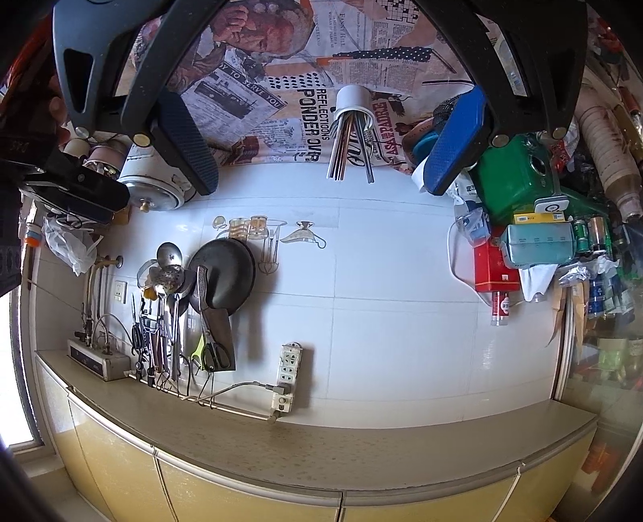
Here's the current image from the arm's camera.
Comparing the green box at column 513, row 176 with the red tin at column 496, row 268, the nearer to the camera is the green box.
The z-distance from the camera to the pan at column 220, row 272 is 63.0cm.
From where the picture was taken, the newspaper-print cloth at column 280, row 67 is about 41.4cm away.
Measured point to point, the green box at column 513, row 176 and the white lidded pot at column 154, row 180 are 91.0cm apart.
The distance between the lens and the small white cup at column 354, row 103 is 44.0cm.
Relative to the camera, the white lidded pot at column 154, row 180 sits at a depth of 54.9cm.
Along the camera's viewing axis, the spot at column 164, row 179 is 57.8cm out.
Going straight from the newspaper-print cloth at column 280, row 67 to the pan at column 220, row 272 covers 53.8cm.
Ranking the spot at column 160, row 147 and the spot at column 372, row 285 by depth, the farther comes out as the spot at column 372, row 285.
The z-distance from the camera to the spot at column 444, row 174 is 9.5cm.
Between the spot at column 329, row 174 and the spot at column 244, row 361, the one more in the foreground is the spot at column 329, row 174.
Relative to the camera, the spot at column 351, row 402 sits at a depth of 61.2cm.
